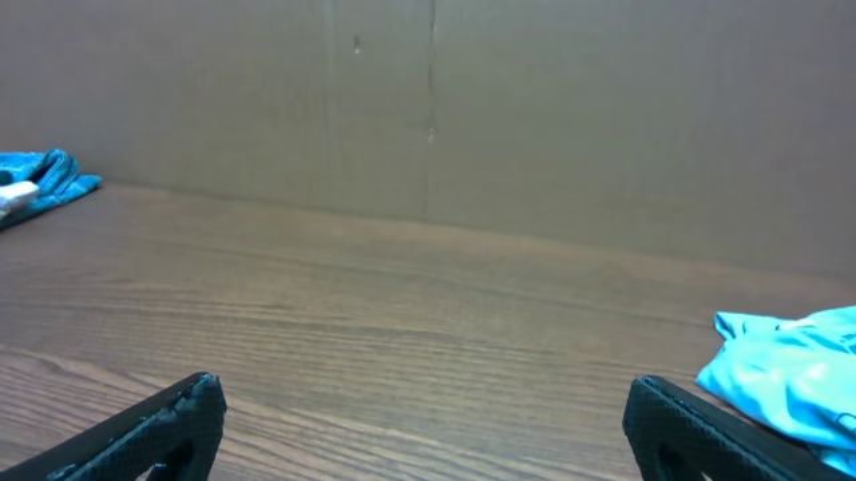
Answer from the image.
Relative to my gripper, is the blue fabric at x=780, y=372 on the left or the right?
right
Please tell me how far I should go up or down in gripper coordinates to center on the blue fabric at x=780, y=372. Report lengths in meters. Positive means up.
-0.162
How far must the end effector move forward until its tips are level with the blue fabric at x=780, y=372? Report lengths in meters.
0.192
